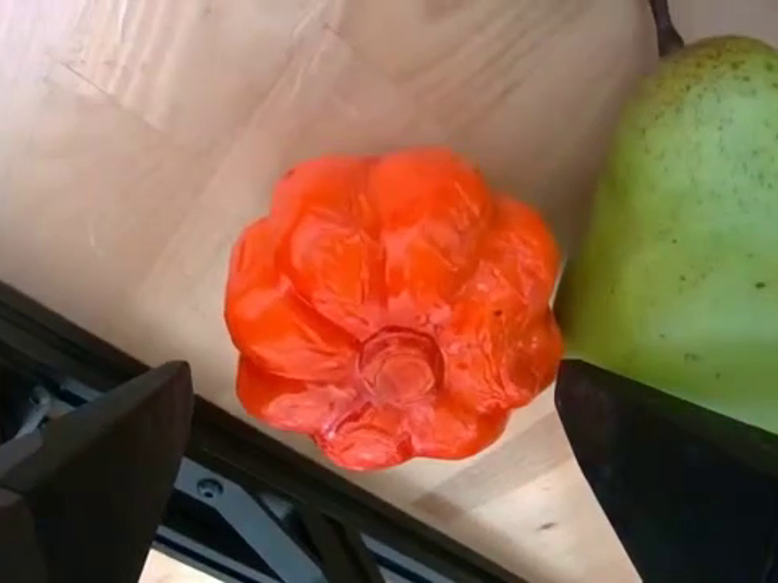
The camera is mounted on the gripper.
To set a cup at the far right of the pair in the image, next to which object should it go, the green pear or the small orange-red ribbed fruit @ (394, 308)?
the green pear
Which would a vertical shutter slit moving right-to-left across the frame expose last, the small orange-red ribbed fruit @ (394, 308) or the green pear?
the small orange-red ribbed fruit
